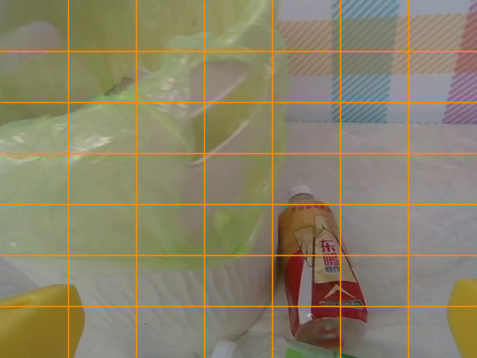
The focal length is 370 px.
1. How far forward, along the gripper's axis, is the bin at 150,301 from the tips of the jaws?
About 12.1 centimetres.
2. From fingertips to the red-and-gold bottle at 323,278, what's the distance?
About 26.3 centimetres.
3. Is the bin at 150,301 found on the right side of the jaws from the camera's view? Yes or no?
No.
